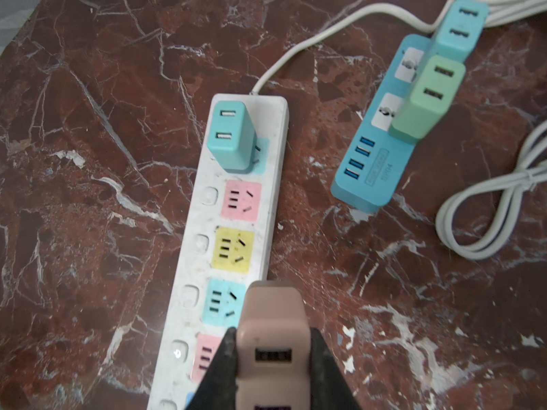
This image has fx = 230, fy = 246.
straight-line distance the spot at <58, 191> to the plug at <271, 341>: 331 mm
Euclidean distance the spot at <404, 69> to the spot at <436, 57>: 55 mm
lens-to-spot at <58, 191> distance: 275 mm
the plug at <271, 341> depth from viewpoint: 78 mm
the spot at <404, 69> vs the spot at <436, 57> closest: the spot at <436, 57>
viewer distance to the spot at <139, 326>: 229 mm
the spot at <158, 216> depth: 251 mm
